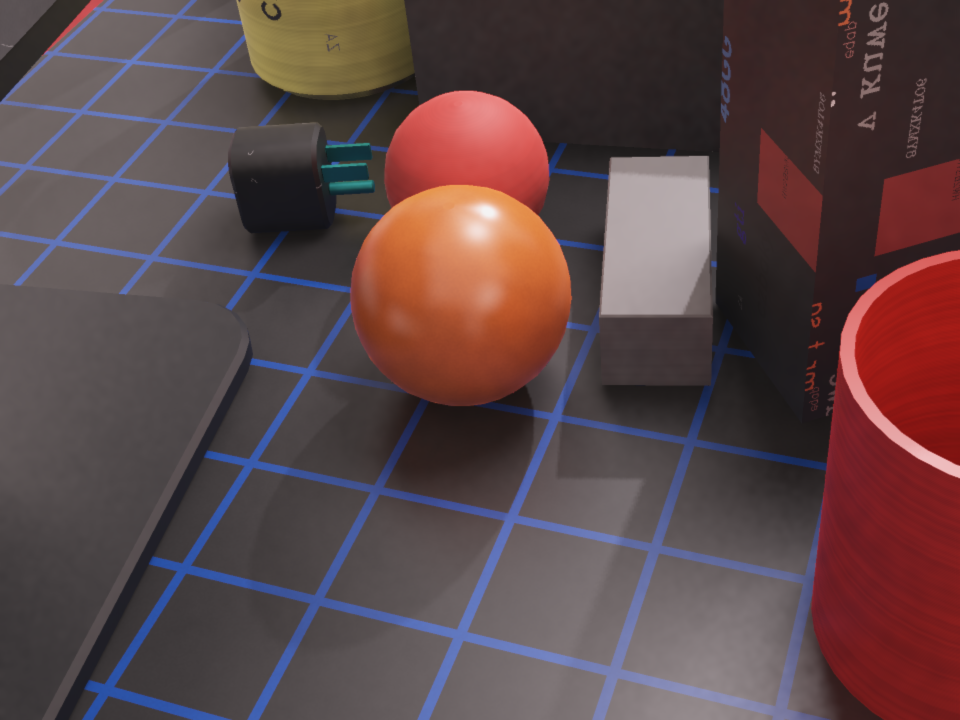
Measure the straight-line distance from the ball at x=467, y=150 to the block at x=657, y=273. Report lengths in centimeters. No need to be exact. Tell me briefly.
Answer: Close to 7 cm.
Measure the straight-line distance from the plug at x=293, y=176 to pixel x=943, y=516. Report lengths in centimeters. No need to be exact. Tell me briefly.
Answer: Close to 27 cm.
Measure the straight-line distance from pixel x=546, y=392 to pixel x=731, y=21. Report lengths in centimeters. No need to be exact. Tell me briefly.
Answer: Close to 12 cm.
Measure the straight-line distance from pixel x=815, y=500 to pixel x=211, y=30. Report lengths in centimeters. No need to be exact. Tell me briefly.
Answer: Close to 38 cm.
